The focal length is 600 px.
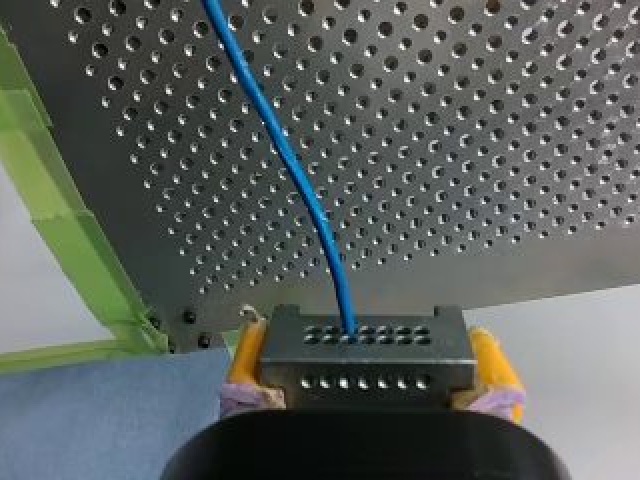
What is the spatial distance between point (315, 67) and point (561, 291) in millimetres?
254

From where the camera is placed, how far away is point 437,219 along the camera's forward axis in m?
0.41

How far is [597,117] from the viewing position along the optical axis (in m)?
0.36

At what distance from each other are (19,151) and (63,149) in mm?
27

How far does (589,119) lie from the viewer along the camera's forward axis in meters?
0.36

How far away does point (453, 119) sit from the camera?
363 millimetres

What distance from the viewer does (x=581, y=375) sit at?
606mm

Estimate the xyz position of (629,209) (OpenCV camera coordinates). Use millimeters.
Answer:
(210, -21, 399)

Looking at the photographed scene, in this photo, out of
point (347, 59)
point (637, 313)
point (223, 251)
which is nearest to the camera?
point (347, 59)

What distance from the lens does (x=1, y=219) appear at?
42.1 centimetres

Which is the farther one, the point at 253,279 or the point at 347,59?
the point at 253,279

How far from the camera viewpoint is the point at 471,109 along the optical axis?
1.174 ft

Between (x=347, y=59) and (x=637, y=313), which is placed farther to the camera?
(x=637, y=313)

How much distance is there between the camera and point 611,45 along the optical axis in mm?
331

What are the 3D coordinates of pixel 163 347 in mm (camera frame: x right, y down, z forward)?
(-127, 87, 496)

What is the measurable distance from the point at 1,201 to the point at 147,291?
0.11m

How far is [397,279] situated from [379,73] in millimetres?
162
